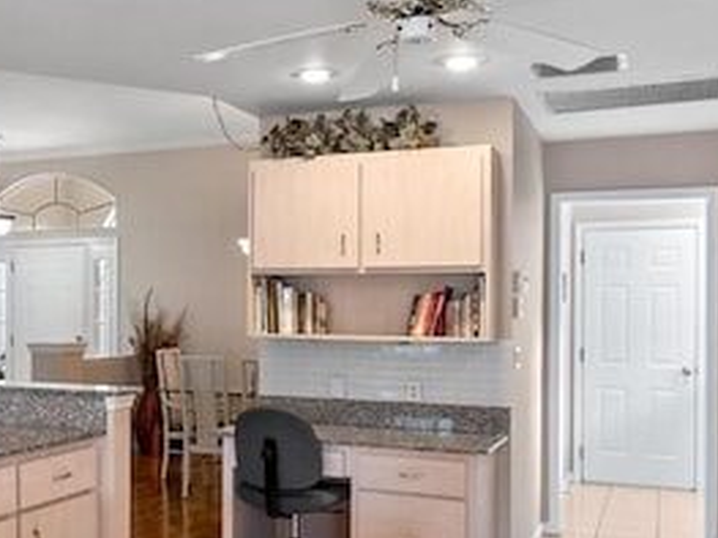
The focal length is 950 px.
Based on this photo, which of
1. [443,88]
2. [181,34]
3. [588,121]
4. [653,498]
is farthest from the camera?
[653,498]

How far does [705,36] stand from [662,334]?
4.02m

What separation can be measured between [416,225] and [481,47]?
947 millimetres

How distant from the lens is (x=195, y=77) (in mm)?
4294

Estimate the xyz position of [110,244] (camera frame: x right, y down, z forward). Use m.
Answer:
(-2.20, -0.22, 8.17)

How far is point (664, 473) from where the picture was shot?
7654 millimetres

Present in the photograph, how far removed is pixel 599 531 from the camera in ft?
20.4

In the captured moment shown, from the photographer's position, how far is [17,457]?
304cm

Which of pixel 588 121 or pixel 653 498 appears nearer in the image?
pixel 588 121

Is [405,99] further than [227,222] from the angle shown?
No

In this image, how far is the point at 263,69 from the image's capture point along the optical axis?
4.18 meters

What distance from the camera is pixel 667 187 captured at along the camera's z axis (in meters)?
6.05

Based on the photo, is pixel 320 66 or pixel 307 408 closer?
pixel 320 66

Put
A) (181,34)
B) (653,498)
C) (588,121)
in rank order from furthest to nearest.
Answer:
(653,498)
(588,121)
(181,34)

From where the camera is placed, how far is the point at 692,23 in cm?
376

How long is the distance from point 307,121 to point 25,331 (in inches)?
183

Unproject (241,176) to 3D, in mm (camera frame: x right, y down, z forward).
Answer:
(-966, -753, 7687)

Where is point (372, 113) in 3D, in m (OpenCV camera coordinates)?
(0.05, -0.79, 4.99)

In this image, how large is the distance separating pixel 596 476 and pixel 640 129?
120 inches

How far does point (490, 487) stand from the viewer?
178 inches

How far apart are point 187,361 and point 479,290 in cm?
293

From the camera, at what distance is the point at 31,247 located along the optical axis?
27.6 ft

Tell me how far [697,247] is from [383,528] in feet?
13.6
